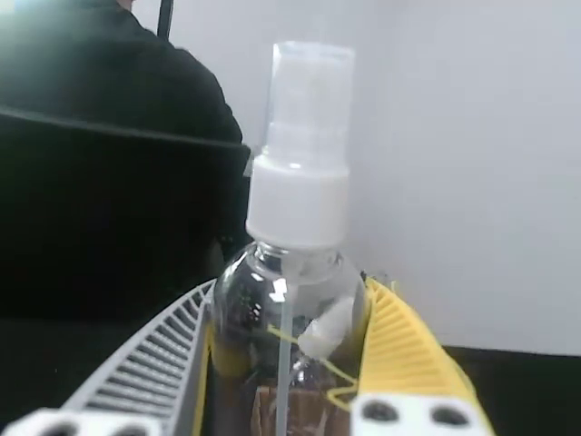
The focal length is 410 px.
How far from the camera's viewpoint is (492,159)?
0.894 m

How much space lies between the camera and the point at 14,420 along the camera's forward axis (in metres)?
0.286

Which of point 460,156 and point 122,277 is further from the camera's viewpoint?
point 460,156

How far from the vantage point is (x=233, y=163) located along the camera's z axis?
560 millimetres

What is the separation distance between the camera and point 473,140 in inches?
37.20

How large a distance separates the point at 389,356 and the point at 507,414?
40.7cm

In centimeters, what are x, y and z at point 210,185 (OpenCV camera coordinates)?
(-9.5, -3.6, 55.8)

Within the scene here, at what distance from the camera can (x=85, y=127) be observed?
0.461m

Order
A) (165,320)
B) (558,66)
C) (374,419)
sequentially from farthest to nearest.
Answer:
1. (558,66)
2. (165,320)
3. (374,419)

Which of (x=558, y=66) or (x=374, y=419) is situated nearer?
(x=374, y=419)

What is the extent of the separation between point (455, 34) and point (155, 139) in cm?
82.7

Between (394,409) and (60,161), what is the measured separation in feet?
1.593

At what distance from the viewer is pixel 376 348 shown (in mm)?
100

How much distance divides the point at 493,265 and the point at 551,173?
231mm

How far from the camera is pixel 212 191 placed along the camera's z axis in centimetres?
56.3

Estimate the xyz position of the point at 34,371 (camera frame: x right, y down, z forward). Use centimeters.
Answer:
(-19.7, 12.8, 33.2)

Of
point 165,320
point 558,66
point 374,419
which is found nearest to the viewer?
point 374,419

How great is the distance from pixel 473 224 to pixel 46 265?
852 mm

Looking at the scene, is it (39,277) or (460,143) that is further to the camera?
(460,143)

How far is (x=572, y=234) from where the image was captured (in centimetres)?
72.5

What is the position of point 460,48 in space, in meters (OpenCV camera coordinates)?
(0.424, -0.385, 0.974)

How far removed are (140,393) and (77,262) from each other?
1.652ft

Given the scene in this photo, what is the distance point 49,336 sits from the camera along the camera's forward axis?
376 millimetres
